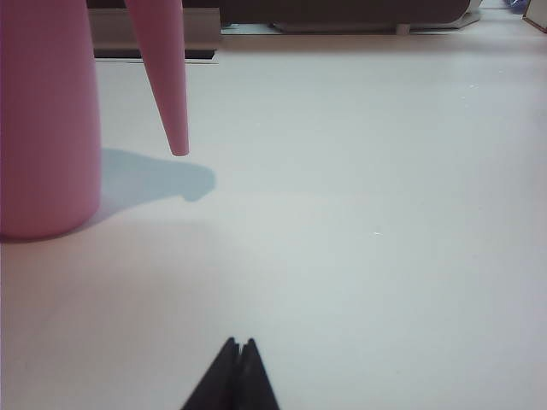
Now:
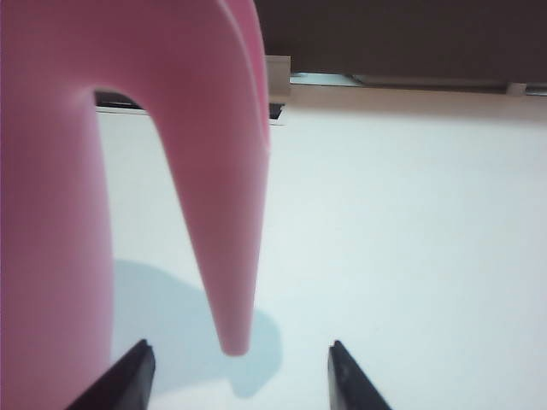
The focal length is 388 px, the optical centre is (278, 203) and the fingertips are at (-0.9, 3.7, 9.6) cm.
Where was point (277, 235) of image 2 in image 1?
[211, 129]
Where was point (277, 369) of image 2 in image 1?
[213, 188]
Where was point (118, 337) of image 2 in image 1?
[104, 185]
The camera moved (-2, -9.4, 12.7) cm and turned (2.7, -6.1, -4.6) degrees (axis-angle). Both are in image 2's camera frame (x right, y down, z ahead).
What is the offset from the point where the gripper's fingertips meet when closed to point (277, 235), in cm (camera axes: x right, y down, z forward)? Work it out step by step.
Match in image 1: (211, 129)
Lens distortion: small
Without the rotation = (211, 129) rotated by (-2.7, 6.1, 4.6) degrees = (259, 145)
Shift in y = 145 - 235 = -90 px
Pixels from centre = 145 - 203 = -58 px
Depth = (focal length * move down - pixels from centre * move ahead) / shift = (388 * (-9.4) - (-58) * 12.7) / (-90) = (-3647.2 - (-736.6)) / (-90) = -2910.6 / (-90) = 32.3 cm
Right of the camera = (x - centre x) * depth / focal length = (277 - 278) * 32.3 / 388 = -0.1 cm
Down from the camera = (y - centre y) * depth / focal length = (235 - 203) * 32.3 / 388 = 2.7 cm
Offset = (right, down, depth) - fingertips = (-0.1, 2.7, 32.3) - (-0.9, 3.7, 9.6) = (0.8, -1.0, 22.7) cm
Is that point where the fingertips would close? no
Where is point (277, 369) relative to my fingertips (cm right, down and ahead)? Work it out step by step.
Match in image 1: (213, 188)
Lens distortion: small
Without the rotation = (213, 188) rotated by (-2.7, 6.1, 4.6) degrees = (256, 203)
Shift in y = 203 - 369 = -166 px
Pixels from centre = 203 - 203 = 0 px
Depth = (focal length * move down - pixels from centre * move ahead) / shift = (388 * (-9.4) - 0 * 12.7) / (-166) = (-3647.2 - 0) / (-166) = -3647.2 / (-166) = 22.0 cm
Right of the camera = (x - centre x) * depth / focal length = (277 - 278) * 22.0 / 388 = -0.1 cm
Down from the camera = (y - centre y) * depth / focal length = (369 - 203) * 22.0 / 388 = 9.4 cm
Offset = (right, down, depth) - fingertips = (-0.1, 9.4, 22.0) - (-0.9, 3.7, 9.6) = (0.8, 5.7, 12.4) cm
Is that point where the fingertips would close? no
